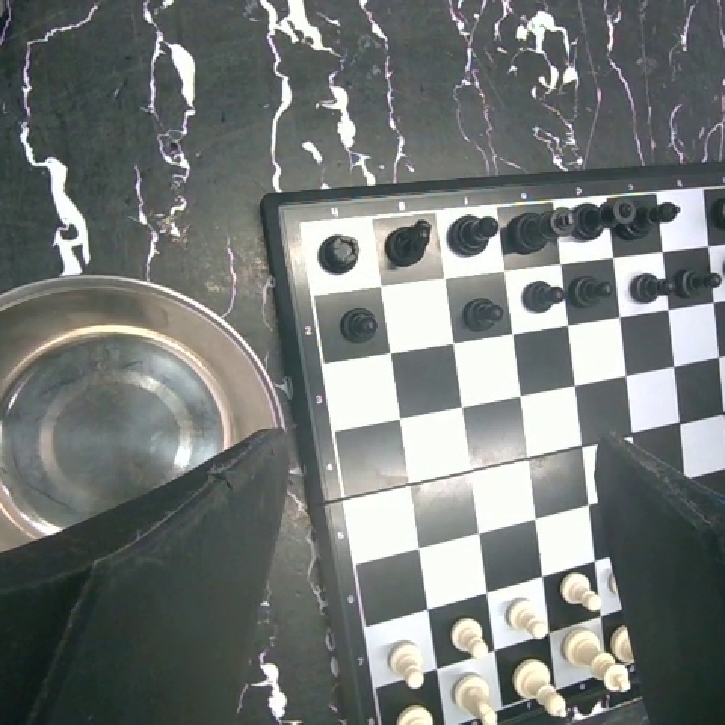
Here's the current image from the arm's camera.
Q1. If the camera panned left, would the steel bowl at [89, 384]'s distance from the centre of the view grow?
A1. No.

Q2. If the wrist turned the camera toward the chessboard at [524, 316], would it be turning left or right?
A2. Right.

